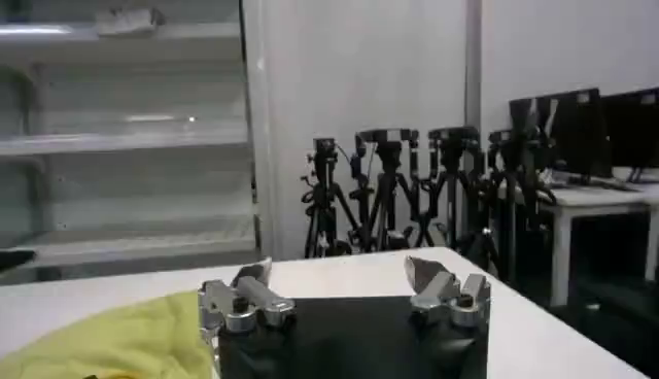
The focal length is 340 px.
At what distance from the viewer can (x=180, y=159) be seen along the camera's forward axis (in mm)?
1464

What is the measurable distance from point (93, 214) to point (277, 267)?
1167 millimetres

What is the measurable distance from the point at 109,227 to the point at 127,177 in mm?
216

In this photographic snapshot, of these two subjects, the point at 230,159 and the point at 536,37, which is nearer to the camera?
the point at 230,159

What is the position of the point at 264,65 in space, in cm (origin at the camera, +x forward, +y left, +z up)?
(156.5, 32.0, 60.0)

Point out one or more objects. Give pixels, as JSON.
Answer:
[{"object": "T-shirt", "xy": [113, 345]}]

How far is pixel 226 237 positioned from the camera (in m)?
1.197

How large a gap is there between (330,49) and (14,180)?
142.7 centimetres

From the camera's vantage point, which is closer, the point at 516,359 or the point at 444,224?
the point at 516,359

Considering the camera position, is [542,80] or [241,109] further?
[542,80]

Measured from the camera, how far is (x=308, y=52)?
1.667 m

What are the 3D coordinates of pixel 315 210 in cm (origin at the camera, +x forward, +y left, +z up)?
(128.7, 6.8, -5.5)

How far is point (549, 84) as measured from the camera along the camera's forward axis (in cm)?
185.1

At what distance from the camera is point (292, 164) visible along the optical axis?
1688 millimetres

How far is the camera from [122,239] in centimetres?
122.5

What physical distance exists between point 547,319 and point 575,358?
8.6cm

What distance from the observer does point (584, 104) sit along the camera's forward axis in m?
1.343

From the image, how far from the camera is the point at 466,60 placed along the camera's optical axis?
5.852 ft
